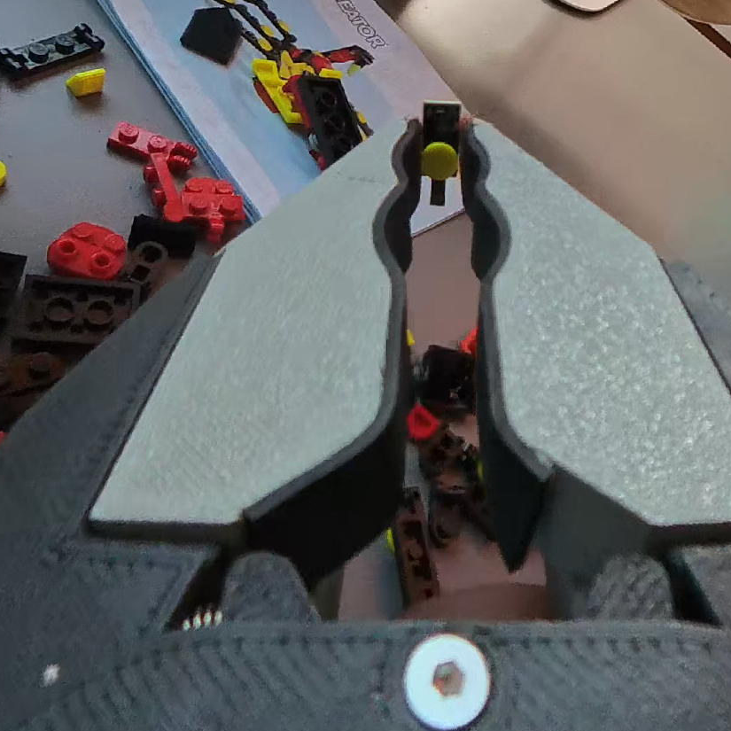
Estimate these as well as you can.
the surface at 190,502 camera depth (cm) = 7
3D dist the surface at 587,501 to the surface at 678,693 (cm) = 2
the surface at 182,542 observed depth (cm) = 7
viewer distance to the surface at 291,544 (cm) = 7
